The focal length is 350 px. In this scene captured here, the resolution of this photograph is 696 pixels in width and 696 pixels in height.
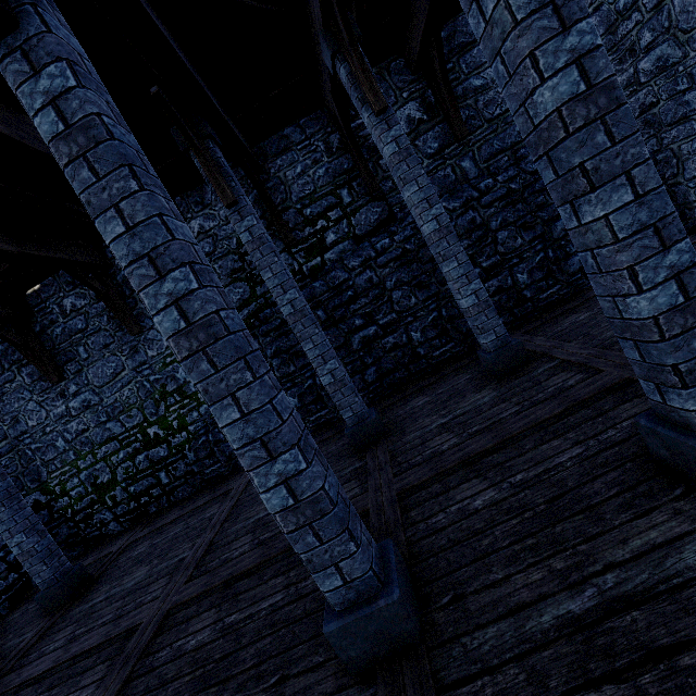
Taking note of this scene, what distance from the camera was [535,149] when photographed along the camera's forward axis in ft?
6.72

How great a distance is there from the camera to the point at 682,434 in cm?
208

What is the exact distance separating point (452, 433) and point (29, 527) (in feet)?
24.0

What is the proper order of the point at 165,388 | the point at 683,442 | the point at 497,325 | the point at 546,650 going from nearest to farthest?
the point at 546,650, the point at 683,442, the point at 497,325, the point at 165,388

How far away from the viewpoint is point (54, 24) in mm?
1904

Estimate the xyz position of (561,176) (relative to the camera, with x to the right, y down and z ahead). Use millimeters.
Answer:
(1210, -969, 1970)

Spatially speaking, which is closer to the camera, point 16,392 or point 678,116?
point 678,116

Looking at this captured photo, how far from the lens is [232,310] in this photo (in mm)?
2203

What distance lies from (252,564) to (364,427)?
231 cm

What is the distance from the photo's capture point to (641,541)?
2.03m

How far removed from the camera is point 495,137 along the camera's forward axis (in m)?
7.12

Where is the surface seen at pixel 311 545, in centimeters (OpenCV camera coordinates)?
(-22, 121, 213)

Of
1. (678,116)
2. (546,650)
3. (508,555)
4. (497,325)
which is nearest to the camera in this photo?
(546,650)

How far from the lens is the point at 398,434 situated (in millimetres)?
5258

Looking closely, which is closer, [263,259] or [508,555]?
[508,555]

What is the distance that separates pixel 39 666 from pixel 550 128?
7.61m

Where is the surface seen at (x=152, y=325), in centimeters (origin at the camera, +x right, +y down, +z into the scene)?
(-448, -51, 798)

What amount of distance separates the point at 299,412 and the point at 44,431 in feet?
20.8

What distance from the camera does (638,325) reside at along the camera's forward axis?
6.53 ft

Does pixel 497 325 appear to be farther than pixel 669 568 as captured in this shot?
Yes

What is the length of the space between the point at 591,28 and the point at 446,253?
11.0ft

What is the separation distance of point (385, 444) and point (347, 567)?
3001 mm

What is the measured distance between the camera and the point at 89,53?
3.96 metres
